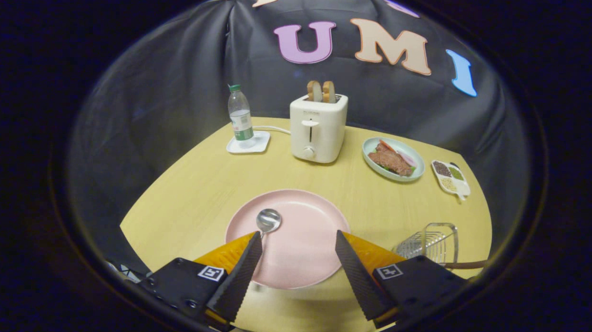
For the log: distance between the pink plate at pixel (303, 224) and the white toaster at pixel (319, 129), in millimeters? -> Approximately 233 mm
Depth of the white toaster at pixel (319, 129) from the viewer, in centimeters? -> Approximately 34 cm
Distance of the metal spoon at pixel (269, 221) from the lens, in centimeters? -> Approximately 26 cm
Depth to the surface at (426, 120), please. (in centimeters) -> Approximately 49 cm
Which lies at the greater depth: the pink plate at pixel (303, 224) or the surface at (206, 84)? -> The surface at (206, 84)
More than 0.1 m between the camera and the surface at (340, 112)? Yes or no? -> Yes
